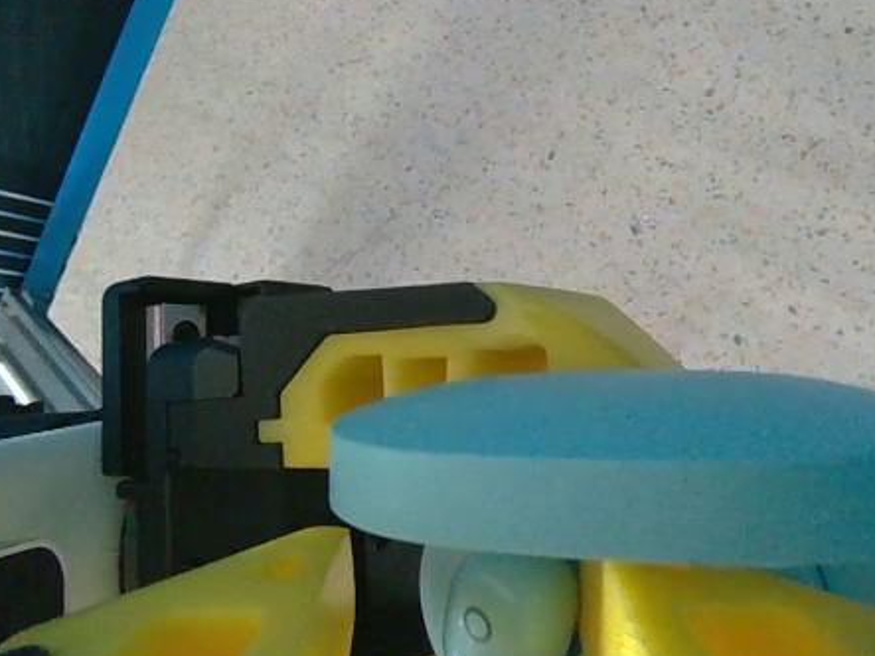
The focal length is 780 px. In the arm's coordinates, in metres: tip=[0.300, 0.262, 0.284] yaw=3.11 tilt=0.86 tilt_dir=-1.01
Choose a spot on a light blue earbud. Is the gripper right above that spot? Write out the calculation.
Light blue earbud: pixel (500, 627)
Spot straight below the gripper: (474, 563)
Gap right in the image ≈ 0.003 m
Gap up in the image ≈ -0.007 m
Image right, in the arm's axes = (cos(yaw), sin(yaw)) = (cos(3.11), sin(3.11)) = (-1.000, 0.032)
Image up, in the arm's axes = (-sin(yaw), cos(yaw)) = (-0.032, -1.000)
Move = gap right × image right + gap up × image up = 0.003 × (-1.000, 0.032) + (-0.007) × (-0.032, -1.000) = (-0.003, 0.007) m
New position = tip + move = (0.300, 0.262) + (-0.003, 0.007) = (0.297, 0.269) m
Length of the move = √((-0.003)² + 0.007²) = 0.008 m
Lined up (within 0.02 m)? 0.008 < 0.02, so yes
